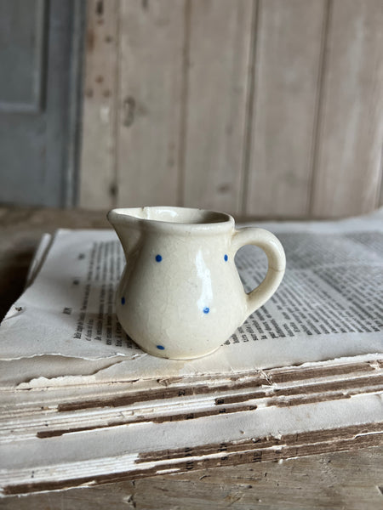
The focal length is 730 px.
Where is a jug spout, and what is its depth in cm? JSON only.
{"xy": [126, 229], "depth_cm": 32.6}
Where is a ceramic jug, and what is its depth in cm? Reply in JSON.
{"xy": [186, 278], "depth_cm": 31.7}
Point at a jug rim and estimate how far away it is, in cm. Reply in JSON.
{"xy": [172, 218], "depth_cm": 35.6}
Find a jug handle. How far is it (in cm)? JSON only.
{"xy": [271, 259], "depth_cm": 34.1}
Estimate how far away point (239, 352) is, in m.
0.325
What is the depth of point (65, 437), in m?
0.286
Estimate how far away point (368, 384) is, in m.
0.315
